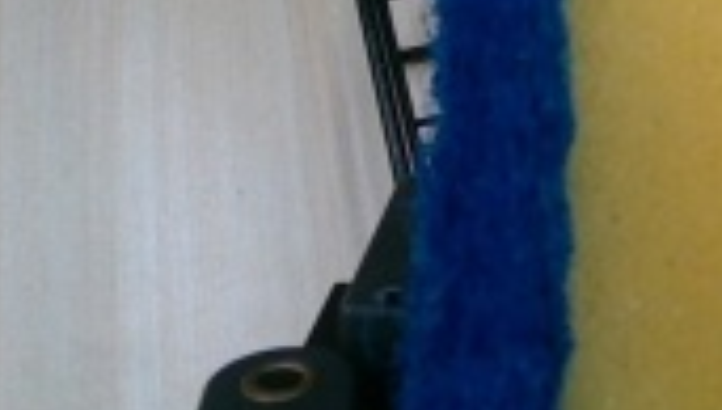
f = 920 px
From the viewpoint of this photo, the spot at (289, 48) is 27 centimetres away.
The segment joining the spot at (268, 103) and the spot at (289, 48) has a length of 2 centimetres.
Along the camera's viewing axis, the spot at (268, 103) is 26 centimetres out.
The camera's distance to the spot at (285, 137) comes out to 26 centimetres.
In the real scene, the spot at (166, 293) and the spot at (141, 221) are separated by 2 centimetres, point to point.
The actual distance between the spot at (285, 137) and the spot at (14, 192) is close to 7 centimetres.
